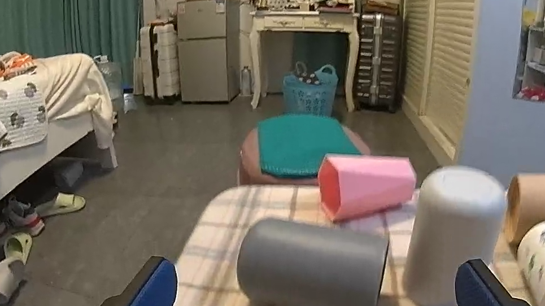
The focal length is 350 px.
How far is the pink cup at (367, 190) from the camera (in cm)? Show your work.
Actual size ≈ 6.5 cm
Opposite edges: (367, 156), (367, 216)
Size in pixels = 216 - 156 = 60 px
Distance = focal length · actual size / size in pixels = 350 · 6.5 / 60 = 37.9 cm
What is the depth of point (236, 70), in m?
2.702
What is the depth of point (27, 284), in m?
0.793
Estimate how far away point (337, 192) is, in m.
0.348
